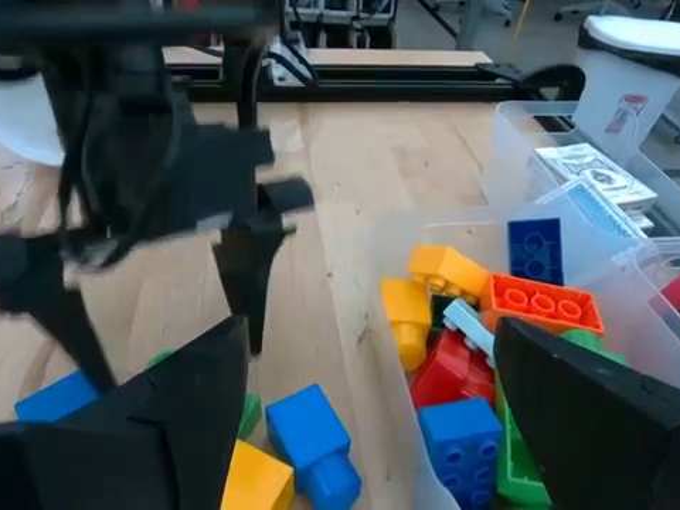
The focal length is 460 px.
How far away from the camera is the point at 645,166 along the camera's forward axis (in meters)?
0.420

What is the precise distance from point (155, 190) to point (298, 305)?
0.572 ft

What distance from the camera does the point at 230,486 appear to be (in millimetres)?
211

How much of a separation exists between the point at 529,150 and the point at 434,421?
0.905 feet

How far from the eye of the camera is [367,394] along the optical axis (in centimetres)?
28.0

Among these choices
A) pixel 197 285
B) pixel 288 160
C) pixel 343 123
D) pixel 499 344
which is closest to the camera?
pixel 499 344

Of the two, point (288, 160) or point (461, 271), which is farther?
point (288, 160)

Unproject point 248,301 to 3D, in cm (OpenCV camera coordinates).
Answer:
(-5.2, 2.6, 26.0)

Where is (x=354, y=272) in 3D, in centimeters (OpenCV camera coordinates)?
(1.1, 1.4, 35.8)

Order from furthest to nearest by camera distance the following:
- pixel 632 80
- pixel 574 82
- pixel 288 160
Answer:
1. pixel 632 80
2. pixel 574 82
3. pixel 288 160

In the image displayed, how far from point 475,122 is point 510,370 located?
20.34 inches

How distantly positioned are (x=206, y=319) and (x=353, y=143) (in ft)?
0.899

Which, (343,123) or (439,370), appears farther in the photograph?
(343,123)

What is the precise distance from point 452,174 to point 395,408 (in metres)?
0.282

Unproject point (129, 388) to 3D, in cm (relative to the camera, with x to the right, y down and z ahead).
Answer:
(-3.2, 2.0, 6.8)

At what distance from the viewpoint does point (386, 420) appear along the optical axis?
26.9cm

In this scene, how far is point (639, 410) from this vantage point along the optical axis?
2.50 inches

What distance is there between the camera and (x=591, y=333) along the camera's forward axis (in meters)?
0.252

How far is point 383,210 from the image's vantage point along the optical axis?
41.9 centimetres

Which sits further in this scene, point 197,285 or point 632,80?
point 632,80

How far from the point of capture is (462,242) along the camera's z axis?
13.63 inches

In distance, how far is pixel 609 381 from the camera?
7.2 cm

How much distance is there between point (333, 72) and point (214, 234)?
1.091 ft
